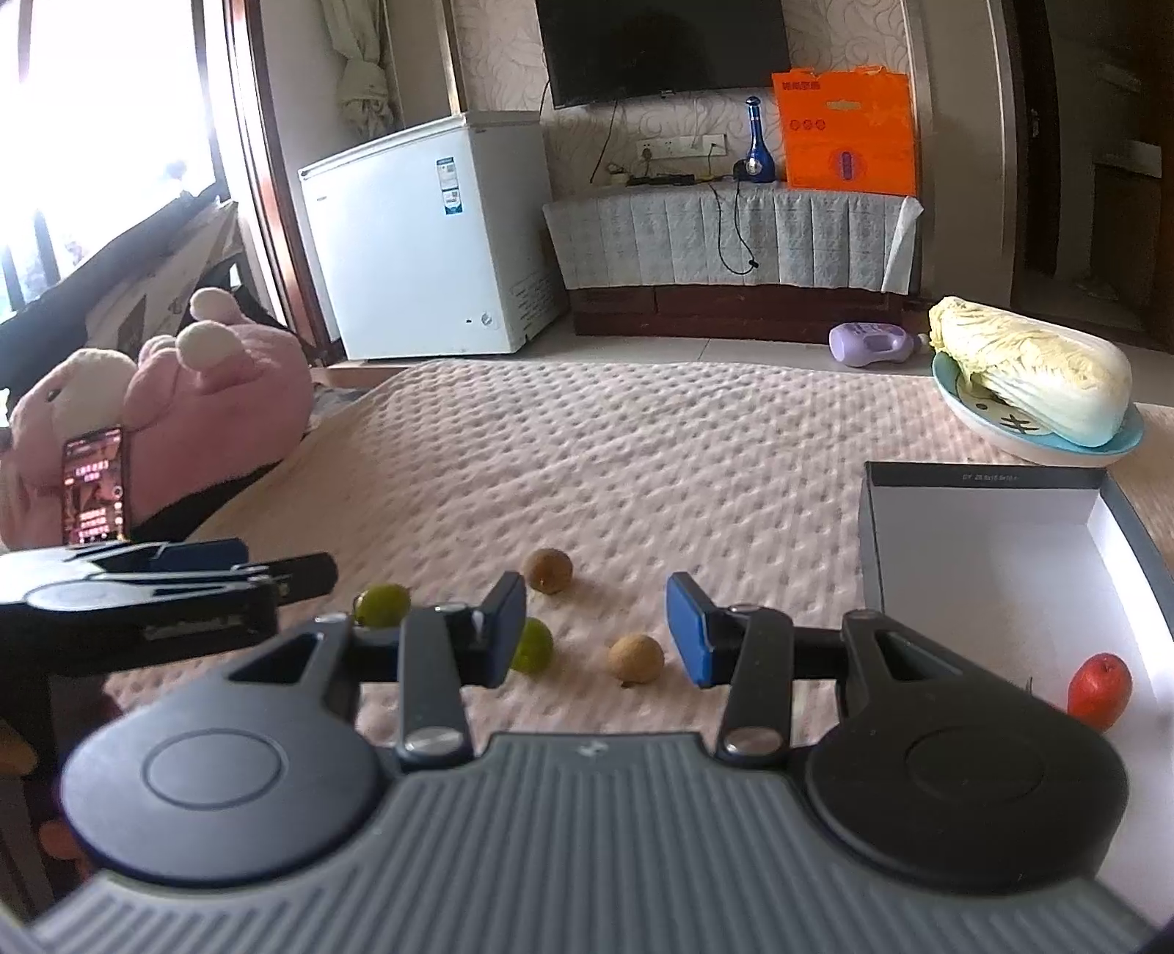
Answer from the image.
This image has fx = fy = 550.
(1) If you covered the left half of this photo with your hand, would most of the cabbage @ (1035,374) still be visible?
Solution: Yes
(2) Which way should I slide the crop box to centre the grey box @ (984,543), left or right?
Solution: Right
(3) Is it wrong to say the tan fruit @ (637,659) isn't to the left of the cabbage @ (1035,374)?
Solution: Yes
